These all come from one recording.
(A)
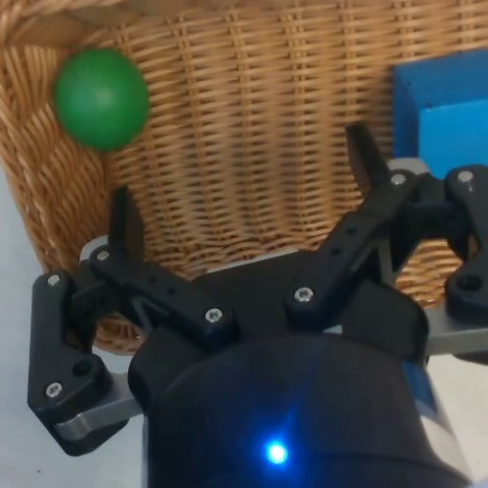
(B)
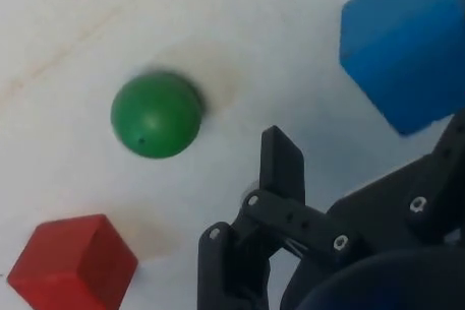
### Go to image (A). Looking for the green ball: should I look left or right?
Left

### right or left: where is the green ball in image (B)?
Left

